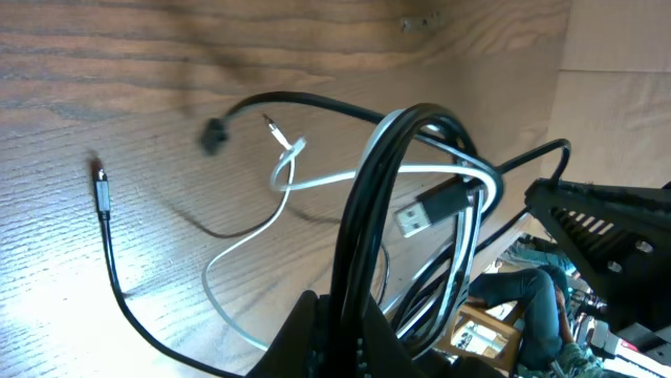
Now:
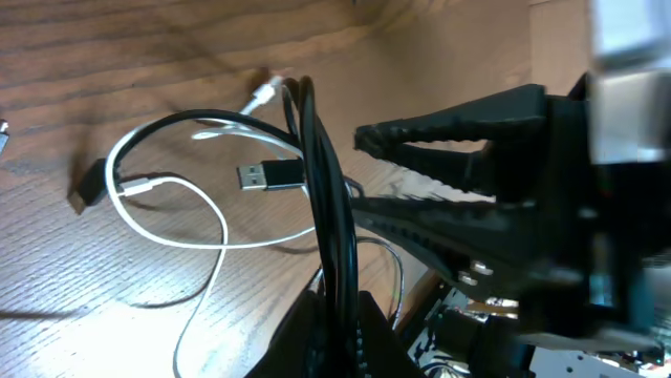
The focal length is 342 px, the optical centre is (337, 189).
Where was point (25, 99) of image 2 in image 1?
[87, 49]
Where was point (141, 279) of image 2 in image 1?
[143, 242]
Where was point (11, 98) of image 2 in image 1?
[74, 45]
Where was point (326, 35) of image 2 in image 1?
[369, 54]
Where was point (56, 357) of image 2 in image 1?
[47, 297]
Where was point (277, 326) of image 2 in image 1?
[256, 317]
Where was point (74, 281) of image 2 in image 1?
[83, 230]
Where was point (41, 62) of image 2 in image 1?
[110, 19]
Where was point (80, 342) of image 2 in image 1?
[72, 289]
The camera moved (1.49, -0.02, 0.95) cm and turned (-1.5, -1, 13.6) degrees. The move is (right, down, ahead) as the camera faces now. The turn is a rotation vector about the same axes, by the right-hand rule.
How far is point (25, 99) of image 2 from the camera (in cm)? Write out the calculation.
Match in image 1: (87, 49)
Lens distortion: small
Without the rotation = (87, 49) rotated by (1.5, 1, -13.6) degrees = (67, 103)
Disparity in x = 67 - 25 = 42 px
Pixels from centre = 67 - 337 = -270 px
Depth = (focal length * move right - pixels from centre * move ahead) / disparity = (342 * 1.49 - (-270) * 0.95) / 42 = (509.58 - (-256.5)) / 42 = 766.08 / 42 = 18.2 cm
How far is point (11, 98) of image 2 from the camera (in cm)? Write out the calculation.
Match in image 1: (74, 45)
Lens distortion: small
Without the rotation = (74, 45) rotated by (1.5, 1, -13.6) degrees = (54, 102)
Disparity in x = 54 - 11 = 43 px
Pixels from centre = 54 - 337 = -283 px
Depth = (focal length * move right - pixels from centre * move ahead) / disparity = (342 * 1.49 - (-283) * 0.95) / 43 = (509.58 - (-268.85)) / 43 = 778.43 / 43 = 18.1 cm
